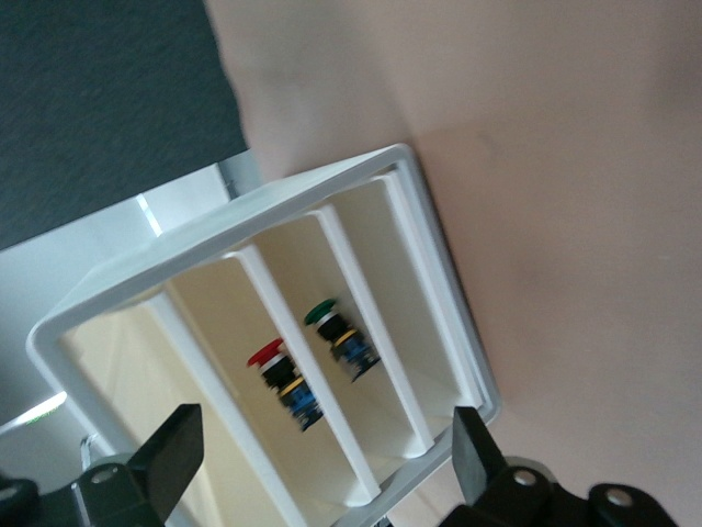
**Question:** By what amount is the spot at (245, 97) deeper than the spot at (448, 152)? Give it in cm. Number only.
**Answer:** 30.3

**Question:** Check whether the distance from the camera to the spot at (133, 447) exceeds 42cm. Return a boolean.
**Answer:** false

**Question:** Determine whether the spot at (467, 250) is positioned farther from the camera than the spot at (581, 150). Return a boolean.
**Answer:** true

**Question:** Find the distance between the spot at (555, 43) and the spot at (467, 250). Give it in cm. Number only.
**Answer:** 17.5

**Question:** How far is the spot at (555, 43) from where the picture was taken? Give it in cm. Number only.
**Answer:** 21.3

